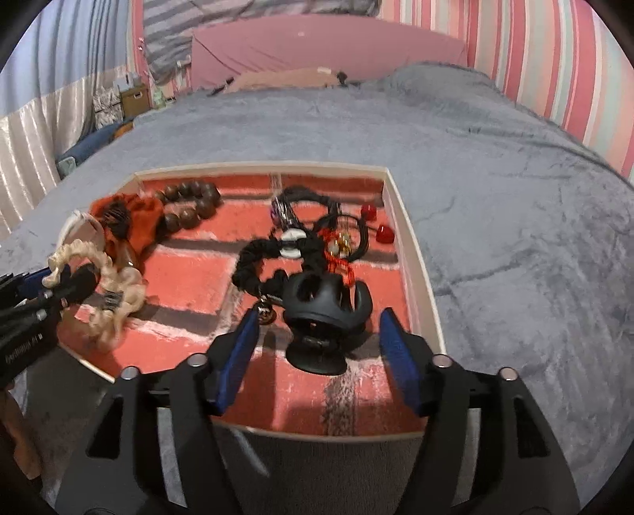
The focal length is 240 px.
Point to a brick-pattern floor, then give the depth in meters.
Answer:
[386, 287], 0.169 meters

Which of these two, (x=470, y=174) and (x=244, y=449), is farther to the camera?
(x=470, y=174)

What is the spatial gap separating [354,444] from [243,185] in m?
0.263

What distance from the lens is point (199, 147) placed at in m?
0.402

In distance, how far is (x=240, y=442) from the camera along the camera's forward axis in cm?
9.1

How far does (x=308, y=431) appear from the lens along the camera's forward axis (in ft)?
0.324

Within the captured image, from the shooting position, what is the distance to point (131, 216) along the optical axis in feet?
0.567

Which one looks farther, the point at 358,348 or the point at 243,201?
the point at 243,201

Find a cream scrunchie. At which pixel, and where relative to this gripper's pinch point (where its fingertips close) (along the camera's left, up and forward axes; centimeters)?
(107, 285), offset (16.0, 1.2, 0.5)

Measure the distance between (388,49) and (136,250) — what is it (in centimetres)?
177.5

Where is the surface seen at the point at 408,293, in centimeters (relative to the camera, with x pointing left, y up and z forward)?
(-6.2, -2.8, 15.8)

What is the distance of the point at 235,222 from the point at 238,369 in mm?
167

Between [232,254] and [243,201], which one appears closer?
[232,254]

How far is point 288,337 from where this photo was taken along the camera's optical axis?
0.141 metres

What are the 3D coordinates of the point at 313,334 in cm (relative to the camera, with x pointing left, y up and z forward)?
(0.2, -4.3, 12.1)

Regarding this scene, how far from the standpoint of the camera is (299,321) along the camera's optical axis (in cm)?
11.8

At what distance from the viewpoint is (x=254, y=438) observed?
94mm

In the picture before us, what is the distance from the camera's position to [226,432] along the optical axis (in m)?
0.094

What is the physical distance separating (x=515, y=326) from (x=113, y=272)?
31.5cm
